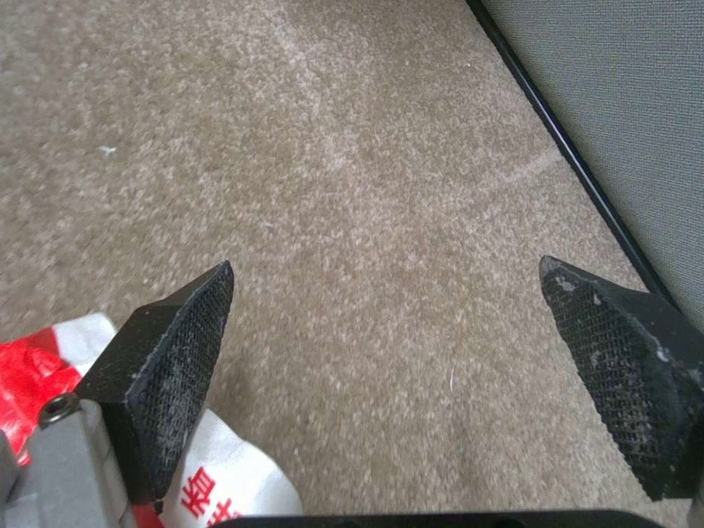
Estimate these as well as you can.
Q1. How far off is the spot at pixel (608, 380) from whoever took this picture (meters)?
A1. The spot at pixel (608, 380) lies at roughly 0.09 m from the camera.

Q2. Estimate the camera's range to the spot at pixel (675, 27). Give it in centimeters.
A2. The range from the camera to the spot at pixel (675, 27) is 32 cm.

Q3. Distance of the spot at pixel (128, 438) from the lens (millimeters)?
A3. The distance from the camera to the spot at pixel (128, 438) is 75 mm.

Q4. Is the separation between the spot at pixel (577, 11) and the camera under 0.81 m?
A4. Yes

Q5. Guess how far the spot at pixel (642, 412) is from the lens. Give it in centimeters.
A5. The camera is separated from the spot at pixel (642, 412) by 8 cm.

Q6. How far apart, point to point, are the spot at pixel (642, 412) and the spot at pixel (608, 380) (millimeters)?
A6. The distance separating the spot at pixel (642, 412) and the spot at pixel (608, 380) is roughly 11 mm.

